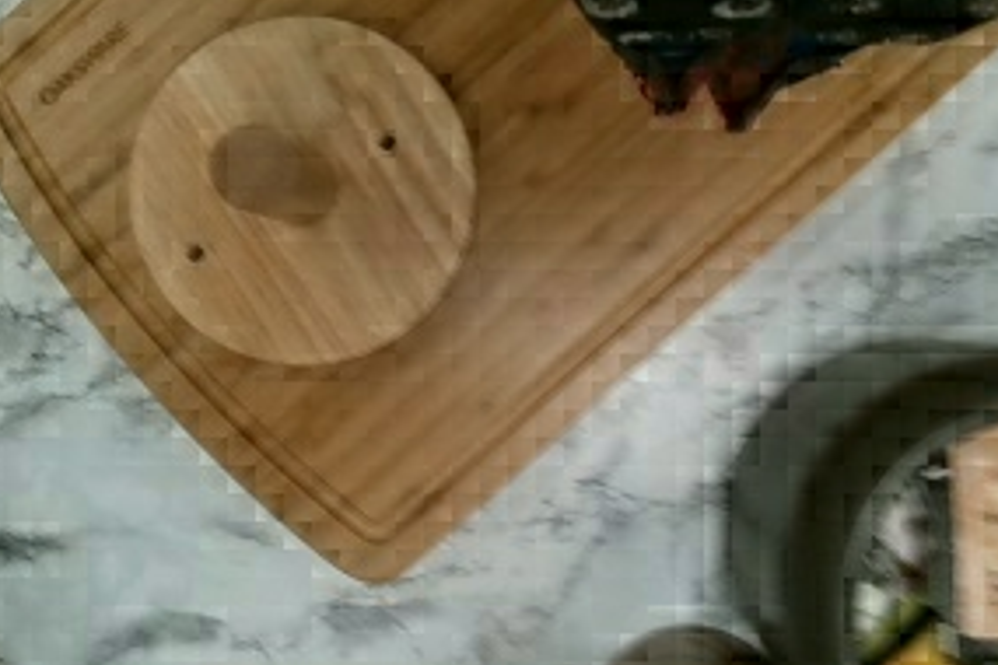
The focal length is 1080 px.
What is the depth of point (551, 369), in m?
0.456
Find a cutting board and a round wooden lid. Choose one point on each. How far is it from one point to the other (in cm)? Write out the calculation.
Cutting board: at (635, 204), depth ~ 45.6 cm
Round wooden lid: at (299, 183), depth ~ 38.1 cm
Gap in the image plane ~ 12.7 cm
Depth gap = 45.6 - 38.1 = 7.5 cm
Distance = sqrt(gap in the image plane**2 + depth gap**2) = sqrt(12.7**2 + 7.5**2) = 14.7 cm
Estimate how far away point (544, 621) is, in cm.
46.9
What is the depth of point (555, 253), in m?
0.457
